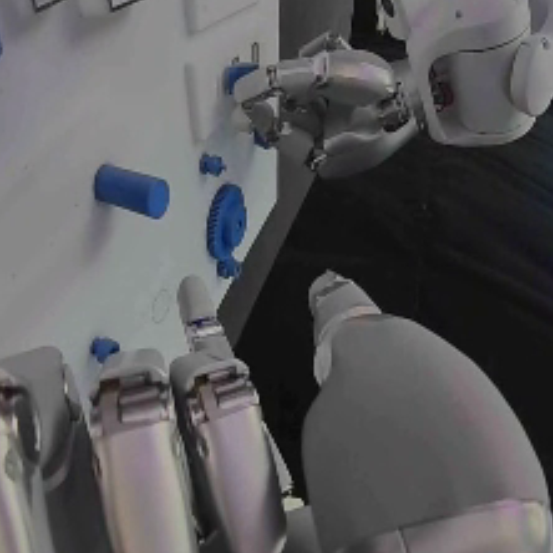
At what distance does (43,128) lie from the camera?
123mm

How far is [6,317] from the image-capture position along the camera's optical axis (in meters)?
0.117

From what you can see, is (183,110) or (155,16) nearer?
(155,16)

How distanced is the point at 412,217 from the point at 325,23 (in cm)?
82.4

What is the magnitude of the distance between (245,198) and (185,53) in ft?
0.562

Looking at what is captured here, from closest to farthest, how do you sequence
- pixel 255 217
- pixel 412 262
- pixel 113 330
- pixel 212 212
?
pixel 113 330
pixel 212 212
pixel 255 217
pixel 412 262

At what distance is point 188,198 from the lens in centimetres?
26.0

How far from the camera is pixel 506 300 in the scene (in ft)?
3.190

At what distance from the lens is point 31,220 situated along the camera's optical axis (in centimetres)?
12.5

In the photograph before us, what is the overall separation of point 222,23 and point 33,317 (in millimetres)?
209

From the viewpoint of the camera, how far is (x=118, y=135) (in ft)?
0.554

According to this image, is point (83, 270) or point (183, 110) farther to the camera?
point (183, 110)

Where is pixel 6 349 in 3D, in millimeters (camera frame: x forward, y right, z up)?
(118, -119, -23)

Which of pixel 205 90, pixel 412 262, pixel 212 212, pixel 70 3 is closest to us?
pixel 70 3

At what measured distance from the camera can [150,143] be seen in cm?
19.9

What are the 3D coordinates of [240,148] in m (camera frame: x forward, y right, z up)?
(0.326, -0.036, 0.102)

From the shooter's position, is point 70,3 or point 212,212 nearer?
point 70,3

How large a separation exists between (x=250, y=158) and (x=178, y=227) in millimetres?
133

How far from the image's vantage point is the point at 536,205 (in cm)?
134.1

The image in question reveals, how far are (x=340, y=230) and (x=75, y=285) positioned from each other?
3.299 ft

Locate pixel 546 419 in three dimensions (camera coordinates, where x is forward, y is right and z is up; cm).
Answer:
(73.0, 78.3, -32.0)

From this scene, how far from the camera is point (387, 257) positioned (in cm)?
103.9

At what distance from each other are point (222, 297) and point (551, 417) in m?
0.983
